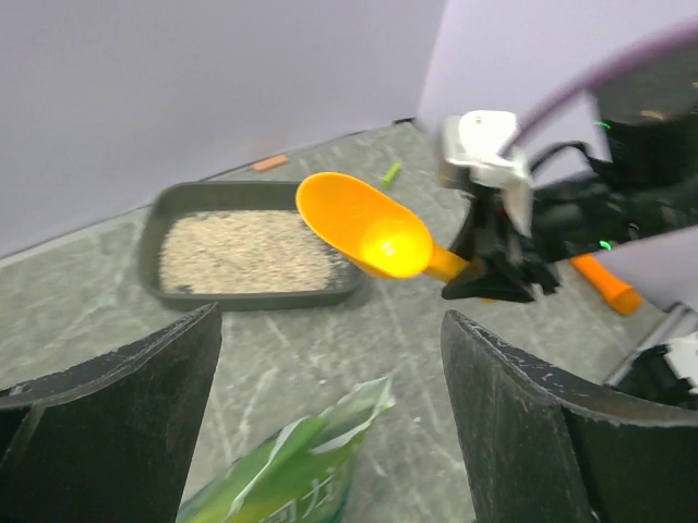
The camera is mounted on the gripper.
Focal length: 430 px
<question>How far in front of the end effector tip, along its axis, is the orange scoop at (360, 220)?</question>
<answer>15.4 centimeters</answer>
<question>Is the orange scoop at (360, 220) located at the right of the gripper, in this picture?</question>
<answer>Yes</answer>
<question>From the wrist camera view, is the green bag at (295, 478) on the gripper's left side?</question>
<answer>Yes</answer>
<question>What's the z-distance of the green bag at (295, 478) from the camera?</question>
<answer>32.4 centimeters</answer>
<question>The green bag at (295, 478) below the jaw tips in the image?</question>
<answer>Yes</answer>
